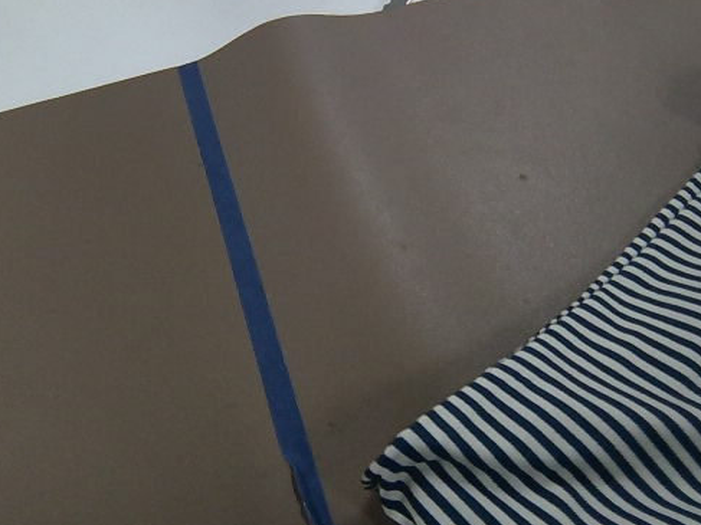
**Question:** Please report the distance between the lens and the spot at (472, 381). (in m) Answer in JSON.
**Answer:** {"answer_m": 0.228}

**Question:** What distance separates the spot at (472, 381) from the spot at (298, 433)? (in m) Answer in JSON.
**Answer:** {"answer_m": 0.062}

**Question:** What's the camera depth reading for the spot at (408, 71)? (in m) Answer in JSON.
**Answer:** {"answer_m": 0.316}

